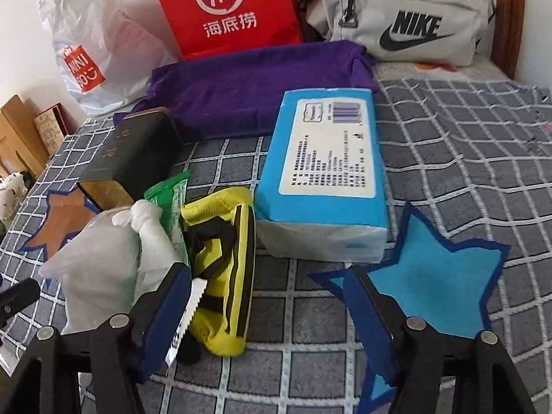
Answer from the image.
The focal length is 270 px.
The grey waist bag at (406,16) stays where it is. Does the blue star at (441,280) need to move up or down in the image to get there?
1) down
2) up
=> 2
Compared with the blue star, is the blue tissue pack further right or left in the photo?
1) right
2) left
=> 2
Which way, closer to the camera or farther from it, must the grey waist bag at (406,16) be carried to arrive at the blue tissue pack?
1) closer
2) farther
=> 1
Where is the grey waist bag at (406,16) relative to the blue tissue pack in the image, left or right?
1) left
2) right
=> 2
The location of the green wipes packet at (166,195): how do I move the blue star at (441,280) there, using the camera's left/right, up/down and forward/back?
1) 21.6 cm to the right / 6.3 cm down / 6.6 cm forward
2) 21.6 cm to the right / 6.3 cm up / 6.6 cm forward
3) 21.6 cm to the left / 6.3 cm up / 6.6 cm forward
4) 21.6 cm to the left / 6.3 cm down / 6.6 cm forward
=> 3
Is the blue tissue pack less than 6 cm wide?
1) Yes
2) No
=> 2
If the blue tissue pack were slid to the blue star, which way would it move in the image, down or up?
1) up
2) down
=> 2
